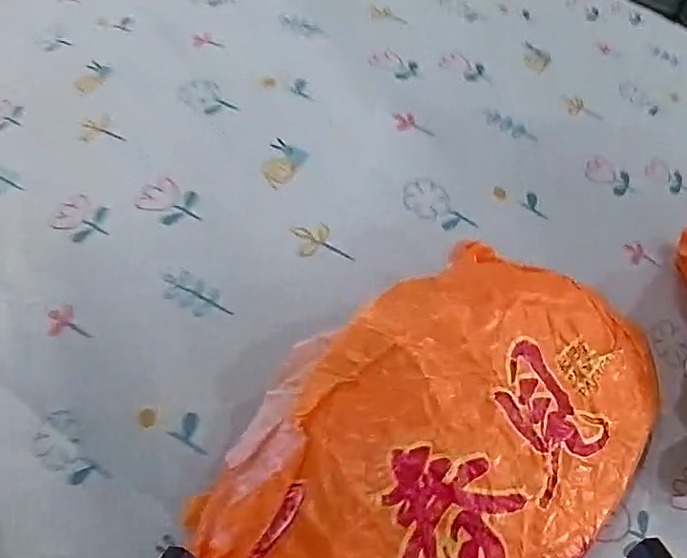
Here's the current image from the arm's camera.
Give the depth of the spot at (471, 511) relative to the camera.
About 117 mm
From where this photo was taken, how far away is the spot at (128, 273)?
About 174 mm
Depth estimate for the spot at (340, 481), please.
About 120 mm
What's the range from the camera to the spot at (469, 356)?
About 131 mm
Give the depth of the spot at (528, 38) relative to the camera.
About 262 mm
